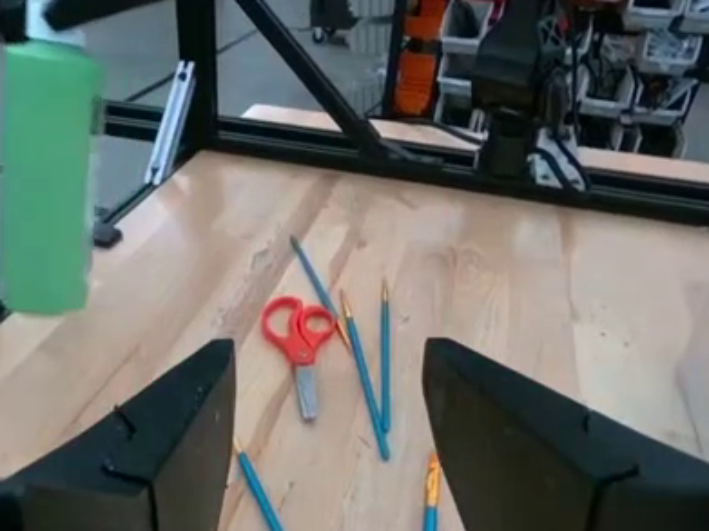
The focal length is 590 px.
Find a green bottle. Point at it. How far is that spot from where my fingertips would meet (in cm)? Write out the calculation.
Where the fingertips would meet: pixel (327, 359), depth ≈ 10.9 cm
Green bottle: pixel (53, 86), depth ≈ 27.0 cm
Ahead = object depth - fingertip depth = 27.0 - 10.9 = 16.1 cm
Right of the fingertips ≈ -11.1 cm
Down from the fingertips ≈ -9.9 cm
Distance = √(ahead² + right² + down²) = √(16.1² + (-11.1)² + (-9.9)²) = 21.9 cm
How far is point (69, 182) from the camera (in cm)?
28.7
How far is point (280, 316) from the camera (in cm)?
46.3
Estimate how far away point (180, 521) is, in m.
0.068
